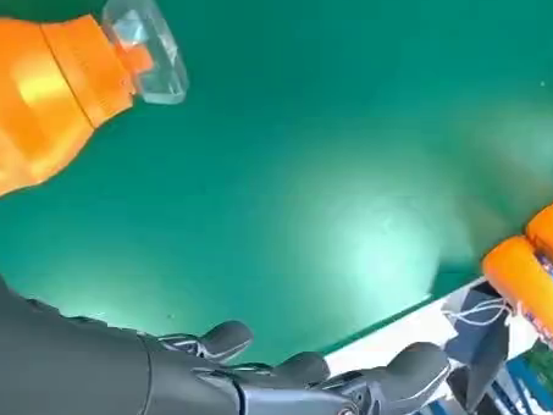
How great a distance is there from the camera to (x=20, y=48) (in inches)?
10.26

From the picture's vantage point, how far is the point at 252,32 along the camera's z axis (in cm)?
36.0

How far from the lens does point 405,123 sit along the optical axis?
1.592ft

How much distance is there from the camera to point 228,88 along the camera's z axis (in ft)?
1.256

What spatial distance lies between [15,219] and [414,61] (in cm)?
32.9

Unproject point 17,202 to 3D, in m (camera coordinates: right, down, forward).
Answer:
(-0.178, -0.003, 0.378)

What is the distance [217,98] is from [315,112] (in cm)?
8.7

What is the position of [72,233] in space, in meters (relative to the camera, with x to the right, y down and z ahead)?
(-0.156, 0.021, 0.417)

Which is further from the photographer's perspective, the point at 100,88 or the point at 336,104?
the point at 336,104

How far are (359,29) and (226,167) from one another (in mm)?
148

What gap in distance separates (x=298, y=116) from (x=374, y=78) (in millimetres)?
70

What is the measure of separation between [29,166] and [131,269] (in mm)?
209

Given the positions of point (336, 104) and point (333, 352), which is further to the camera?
point (333, 352)

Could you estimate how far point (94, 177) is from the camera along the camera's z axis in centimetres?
38.9

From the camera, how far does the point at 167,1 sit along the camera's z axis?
0.324 m

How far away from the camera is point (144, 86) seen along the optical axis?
28.9 cm

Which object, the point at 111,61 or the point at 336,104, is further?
the point at 336,104

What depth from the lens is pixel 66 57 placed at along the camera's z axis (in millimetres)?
268

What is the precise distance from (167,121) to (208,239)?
0.458 ft

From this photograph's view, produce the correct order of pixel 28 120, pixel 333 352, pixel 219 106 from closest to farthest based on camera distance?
pixel 28 120 < pixel 219 106 < pixel 333 352

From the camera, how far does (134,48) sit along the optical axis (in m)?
0.275

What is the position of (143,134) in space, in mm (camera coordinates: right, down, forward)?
(-92, -50, 381)

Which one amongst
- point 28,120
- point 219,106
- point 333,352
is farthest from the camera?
point 333,352
